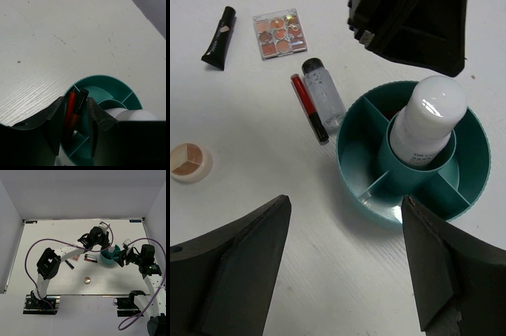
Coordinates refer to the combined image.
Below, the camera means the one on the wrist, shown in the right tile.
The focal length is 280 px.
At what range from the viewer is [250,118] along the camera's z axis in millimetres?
372

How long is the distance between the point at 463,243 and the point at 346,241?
0.818ft

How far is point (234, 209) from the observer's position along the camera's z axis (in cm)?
33.5

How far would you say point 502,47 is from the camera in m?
0.404

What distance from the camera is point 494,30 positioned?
0.414 m

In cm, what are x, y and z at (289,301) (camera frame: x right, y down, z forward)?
(-5.3, 14.7, 30.3)

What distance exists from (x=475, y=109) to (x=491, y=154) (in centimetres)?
7.1

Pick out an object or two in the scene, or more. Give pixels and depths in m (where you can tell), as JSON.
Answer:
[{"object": "pinkish palette", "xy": [279, 33], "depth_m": 0.408}, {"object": "round compact", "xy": [187, 161], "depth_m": 0.339}, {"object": "black tube", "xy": [218, 38], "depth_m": 0.391}, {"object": "small clear bottle", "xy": [322, 93]}, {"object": "container", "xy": [483, 151], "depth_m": 0.264}, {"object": "white bottle", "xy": [433, 112], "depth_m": 0.168}]

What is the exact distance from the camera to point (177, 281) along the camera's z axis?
59 millimetres

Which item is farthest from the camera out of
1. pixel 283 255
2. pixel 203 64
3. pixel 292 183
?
pixel 203 64

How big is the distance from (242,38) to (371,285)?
383mm

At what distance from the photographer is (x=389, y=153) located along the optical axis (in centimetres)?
23.6

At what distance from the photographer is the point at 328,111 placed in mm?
343

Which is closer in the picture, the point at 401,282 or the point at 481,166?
the point at 481,166

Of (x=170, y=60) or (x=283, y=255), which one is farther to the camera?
(x=170, y=60)

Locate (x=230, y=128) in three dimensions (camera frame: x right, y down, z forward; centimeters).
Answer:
(-14.0, -5.1, 36.8)

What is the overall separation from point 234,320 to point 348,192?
183 mm

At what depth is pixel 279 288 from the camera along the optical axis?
308 millimetres
